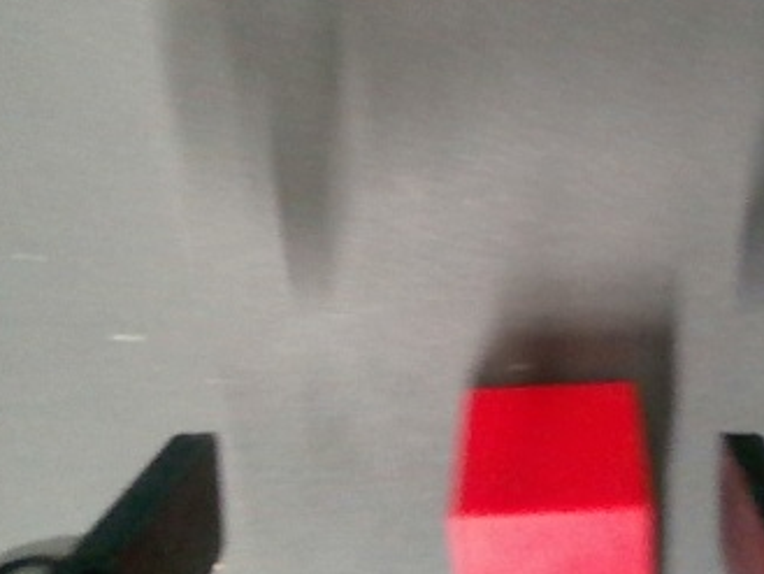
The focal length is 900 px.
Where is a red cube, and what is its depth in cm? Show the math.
Pixel: (553, 500)
Endpoints: (448, 520), (652, 513)
Apparent span = sqrt((652 - 448)**2 + (520 - 513)**2) = 204 px
Real span ~ 3.5 cm
Depth = focal length * real span / apparent span = 900 * 3.5 / 204 = 15.4 cm
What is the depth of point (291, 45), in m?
0.155
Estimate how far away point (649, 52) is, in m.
0.155
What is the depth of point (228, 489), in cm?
19.3
